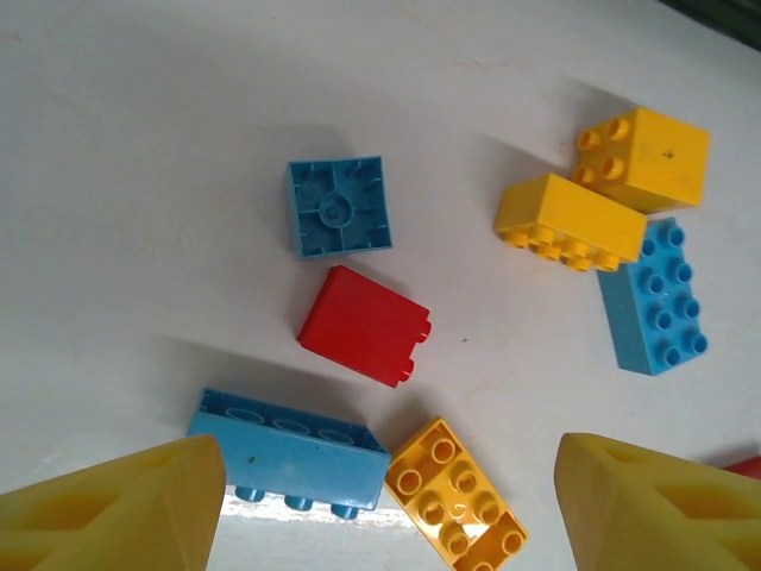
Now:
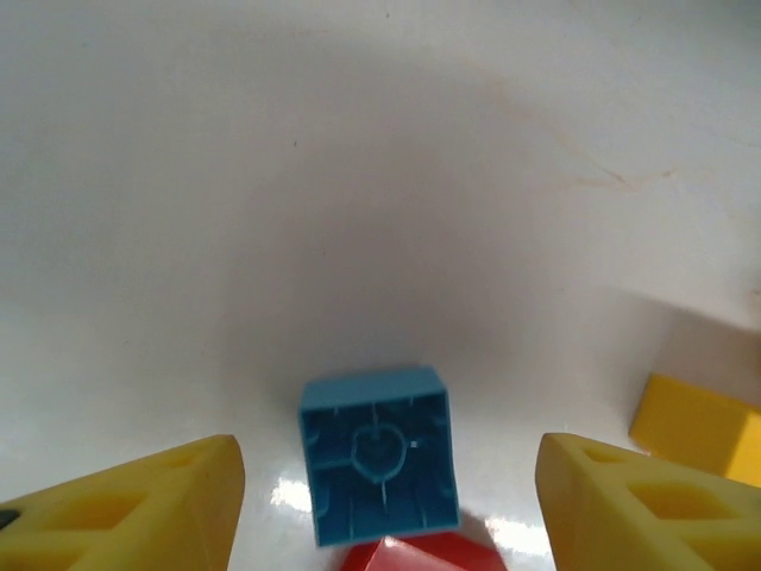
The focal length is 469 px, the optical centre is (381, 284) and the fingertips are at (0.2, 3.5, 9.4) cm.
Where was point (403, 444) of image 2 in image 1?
[352, 207]
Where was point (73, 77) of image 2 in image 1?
out of view
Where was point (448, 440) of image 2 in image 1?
[383, 192]
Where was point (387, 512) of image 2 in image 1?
[343, 243]
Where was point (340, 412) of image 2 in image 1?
[315, 167]
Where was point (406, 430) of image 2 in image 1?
[352, 200]
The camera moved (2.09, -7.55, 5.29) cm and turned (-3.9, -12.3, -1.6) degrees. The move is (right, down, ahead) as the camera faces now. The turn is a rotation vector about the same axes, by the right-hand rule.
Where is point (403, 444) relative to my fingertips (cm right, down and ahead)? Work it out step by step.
Same point in image 1: (352, 207)
Lens distortion: small
Corrected for the turn = (352, 207) rotated by (3.9, 12.3, 1.6) degrees = (456, 173)
Shift in y = 173 − 444 = -271 px
Pixels from centre = 173 − 284 = -111 px
Depth = (focal length × move down − pixels from centre × move ahead) / shift = (469 × (-7.55) − (-111) × 5.29) / (-271) = (-3540.95 − (-587.19)) / (-271) = -2953.76 / (-271) = 10.9 cm
Right of the camera = (x − centre x) × depth / focal length = (403 − 381) × 10.9 / 469 = 0.5 cm
Down from the camera = (y − centre y) × depth / focal length = (444 − 284) × 10.9 / 469 = 3.7 cm
From the fingertips = (right, down, depth) − fingertips = (0.5, 3.7, 10.9) − (0.2, 3.5, 9.4) = (0.3, 0.2, 1.5) cm
Between the fingers? maybe
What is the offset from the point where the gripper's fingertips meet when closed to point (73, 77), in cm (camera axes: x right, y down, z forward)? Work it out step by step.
Same point in image 1: out of view, so can't triangulate
Depth by eye ≈ 11.0 cm
Right of the camera = (x − centre x) × depth / focal length = (73 − 381) × 11.0 / 469 = -7.2 cm
Down from the camera = (y − centre y) × depth / focal length = (77 − 284) × 11.0 / 469 = -4.9 cm
From the fingertips = (right, down, depth) − fingertips = (-7.2, -4.9, 11.0) − (0.2, 3.5, 9.4) = (-7.4, -8.4, 1.6) cm
Between the fingers? no
